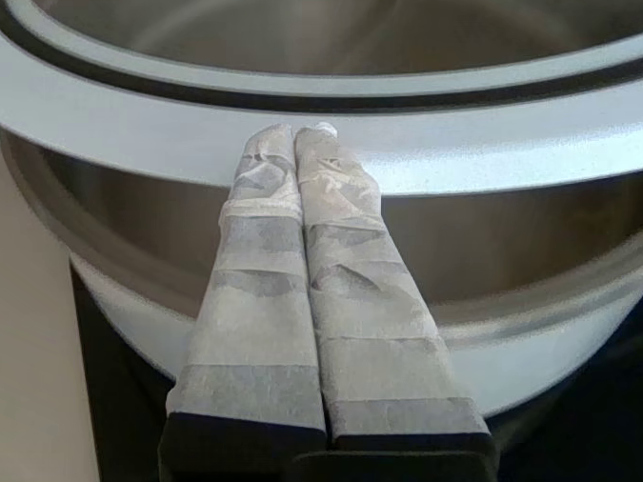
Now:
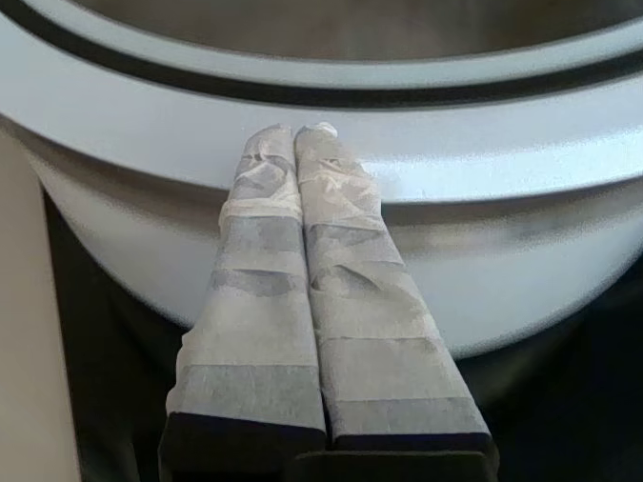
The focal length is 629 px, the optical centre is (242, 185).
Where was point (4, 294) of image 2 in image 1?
[35, 364]
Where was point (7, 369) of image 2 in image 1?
[38, 436]
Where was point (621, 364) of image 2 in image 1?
[605, 433]
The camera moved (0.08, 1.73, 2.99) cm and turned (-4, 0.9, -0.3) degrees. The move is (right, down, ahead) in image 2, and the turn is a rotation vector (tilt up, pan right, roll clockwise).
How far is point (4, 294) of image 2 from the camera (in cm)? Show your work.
Same point in image 1: (35, 364)
Lens distortion: small
Without the rotation = (35, 364) rotated by (4, -0.9, 0.3) degrees = (27, 317)
Parallax in x = 27 - 4 = 23 px
Pixels from centre = 27 - 242 = -215 px
Depth = (focal length · move right - pixels from centre · move ahead) / parallax = (629 · 0.08 - (-215) · 2.99) / 23 = (50.32 - (-642.85)) / 23 = 693.17 / 23 = 30.1 cm
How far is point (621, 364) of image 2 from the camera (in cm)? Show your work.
Same point in image 1: (605, 433)
Lens distortion: small
Without the rotation = (605, 433) rotated by (4, -0.9, 0.3) degrees = (582, 383)
Parallax in x = 582 - 621 = -39 px
Pixels from centre = 582 - 242 = 340 px
Depth = (focal length · move right - pixels from centre · move ahead) / parallax = (629 · 0.08 - 340 · 2.99) / (-39) = (50.32 - 1016.6) / (-39) = -966.28 / (-39) = 24.8 cm
